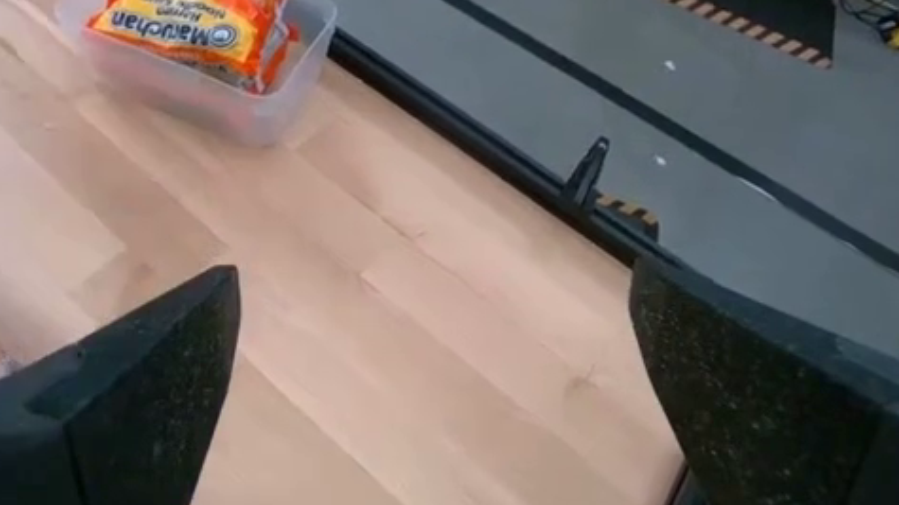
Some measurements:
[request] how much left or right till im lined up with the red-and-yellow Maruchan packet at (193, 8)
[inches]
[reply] 6 inches to the left
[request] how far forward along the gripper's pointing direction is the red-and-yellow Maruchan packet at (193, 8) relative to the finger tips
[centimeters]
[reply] 36 centimeters
